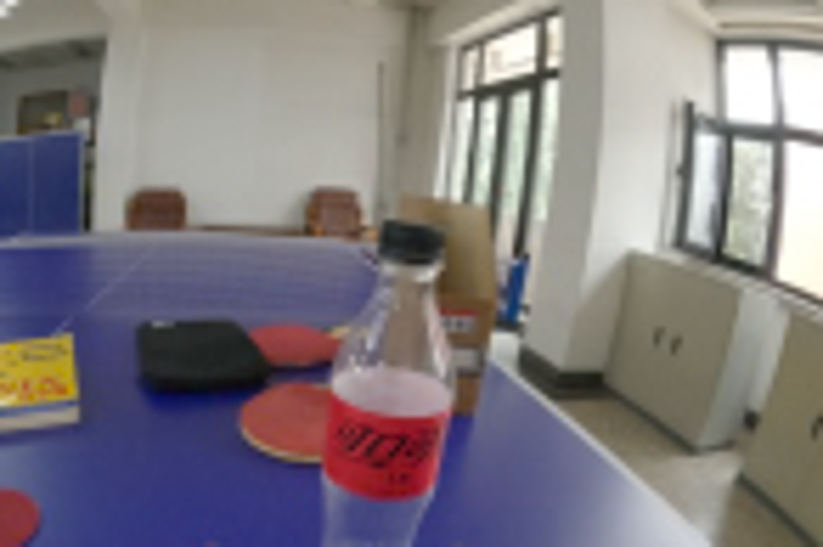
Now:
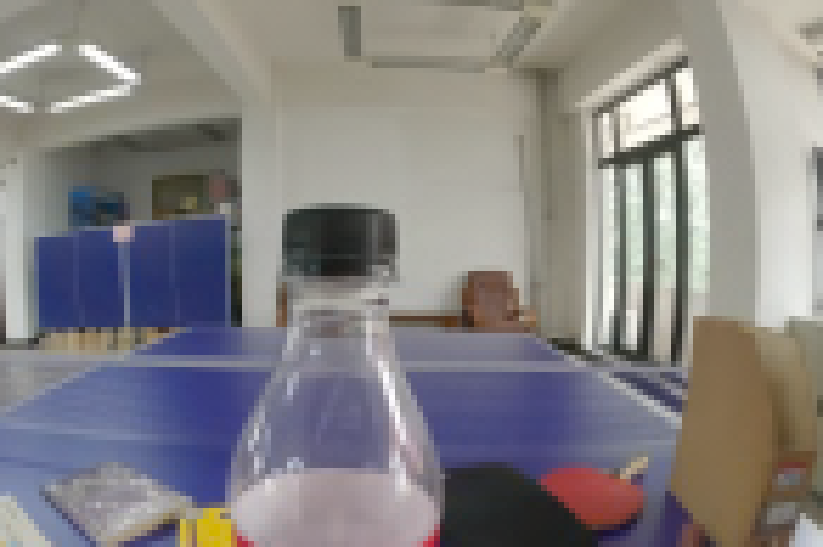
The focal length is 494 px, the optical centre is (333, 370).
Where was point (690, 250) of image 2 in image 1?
[536, 182]
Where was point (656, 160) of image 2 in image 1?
[515, 97]
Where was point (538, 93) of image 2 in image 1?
[408, 25]
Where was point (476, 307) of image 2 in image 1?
[318, 223]
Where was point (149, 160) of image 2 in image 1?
[18, 78]
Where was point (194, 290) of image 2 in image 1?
[47, 204]
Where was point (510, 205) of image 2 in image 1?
[363, 129]
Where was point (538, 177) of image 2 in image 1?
[395, 104]
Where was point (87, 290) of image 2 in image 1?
out of view
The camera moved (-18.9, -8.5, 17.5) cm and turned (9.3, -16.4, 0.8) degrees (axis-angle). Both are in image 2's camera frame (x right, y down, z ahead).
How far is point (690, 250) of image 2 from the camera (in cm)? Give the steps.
Match in image 1: (536, 182)
Lens distortion: too large to triangulate
Depth ≈ 329.4 cm
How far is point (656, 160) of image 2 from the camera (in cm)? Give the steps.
Match in image 1: (515, 97)
Lens distortion: too large to triangulate
Depth ≈ 361.9 cm
